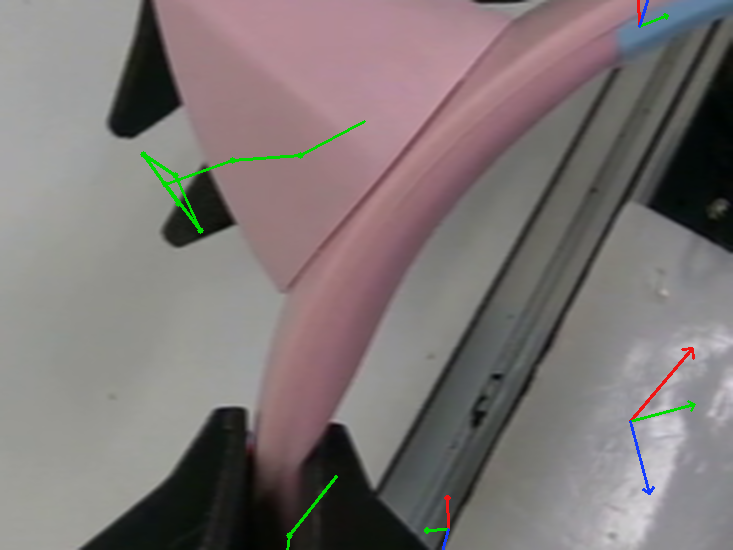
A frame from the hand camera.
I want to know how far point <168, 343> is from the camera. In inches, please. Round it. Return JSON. {"estimate_in": 18}
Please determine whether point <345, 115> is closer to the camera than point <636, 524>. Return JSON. {"estimate": true}
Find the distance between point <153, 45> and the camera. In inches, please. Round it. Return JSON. {"estimate_in": 12}
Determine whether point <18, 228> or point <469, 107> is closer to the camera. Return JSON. {"estimate": "point <469, 107>"}
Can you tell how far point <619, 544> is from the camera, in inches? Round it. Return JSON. {"estimate_in": 17}
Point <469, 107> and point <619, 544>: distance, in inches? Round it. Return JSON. {"estimate_in": 15}
